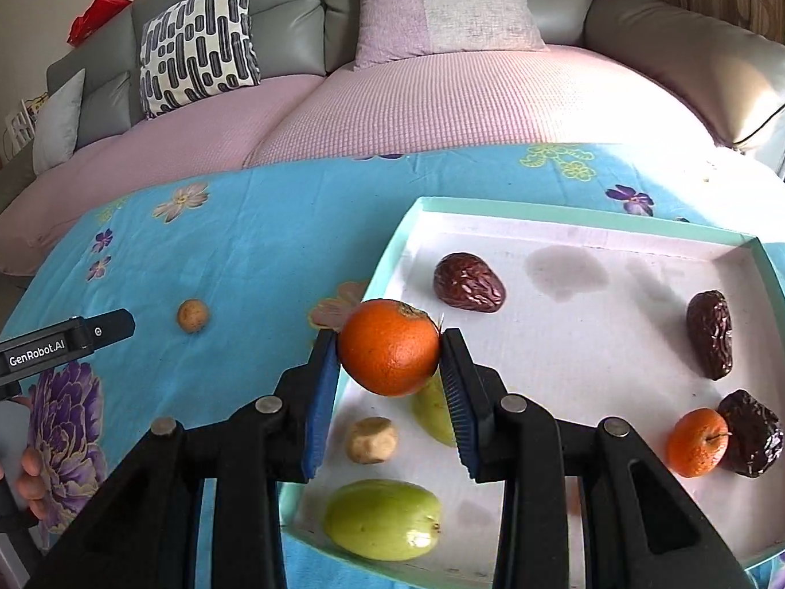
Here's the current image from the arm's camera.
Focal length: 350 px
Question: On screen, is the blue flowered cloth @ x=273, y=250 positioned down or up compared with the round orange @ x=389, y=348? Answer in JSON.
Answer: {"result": "up"}

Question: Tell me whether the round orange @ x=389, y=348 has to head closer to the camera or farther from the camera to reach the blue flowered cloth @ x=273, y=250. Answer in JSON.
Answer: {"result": "farther"}

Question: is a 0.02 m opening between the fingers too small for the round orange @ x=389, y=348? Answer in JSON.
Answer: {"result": true}

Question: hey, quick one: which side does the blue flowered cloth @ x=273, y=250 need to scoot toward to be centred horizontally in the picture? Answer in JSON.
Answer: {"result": "right"}

